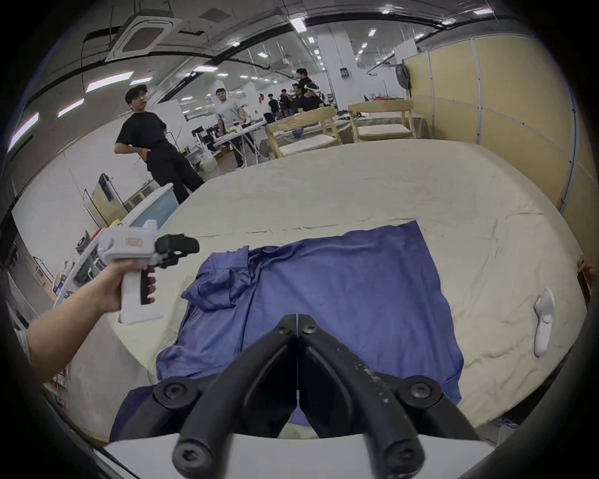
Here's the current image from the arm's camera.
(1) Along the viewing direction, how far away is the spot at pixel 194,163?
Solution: 473.9 cm
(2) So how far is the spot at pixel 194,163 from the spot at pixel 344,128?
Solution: 516.3 cm
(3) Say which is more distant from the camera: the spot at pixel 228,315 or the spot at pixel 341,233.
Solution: The spot at pixel 341,233
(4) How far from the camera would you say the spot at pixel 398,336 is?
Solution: 21.2 cm
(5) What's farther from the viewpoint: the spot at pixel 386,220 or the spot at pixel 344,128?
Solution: The spot at pixel 344,128
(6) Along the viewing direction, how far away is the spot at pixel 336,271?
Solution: 33.3 cm
